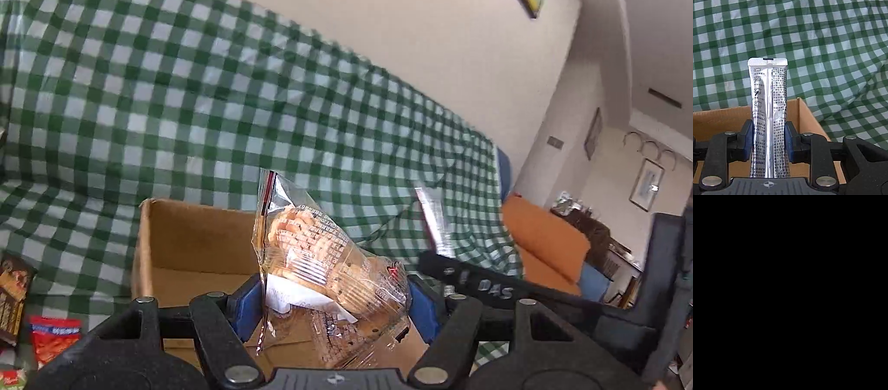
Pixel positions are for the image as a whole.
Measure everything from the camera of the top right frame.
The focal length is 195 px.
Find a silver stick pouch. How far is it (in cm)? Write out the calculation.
Position in the image: (768, 107)
Edge pixels: (752, 118), (785, 117)
Apparent span = sqrt((785 - 752)^2 + (118 - 117)^2) = 33 px
True span ≈ 2.2 cm
Distance = focal length * true span / apparent span = 195 * 2.2 / 33 = 13.0 cm
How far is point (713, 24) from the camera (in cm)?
61.9
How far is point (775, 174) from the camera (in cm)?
10.8
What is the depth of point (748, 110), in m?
0.414
